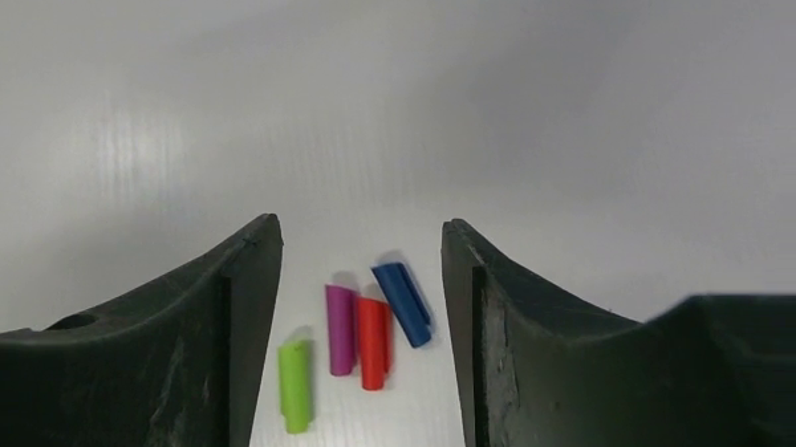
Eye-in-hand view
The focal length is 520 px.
L/R offset to the green-capped pen = Left 3.8cm.
tool tip to the blue cap = 10.1cm.
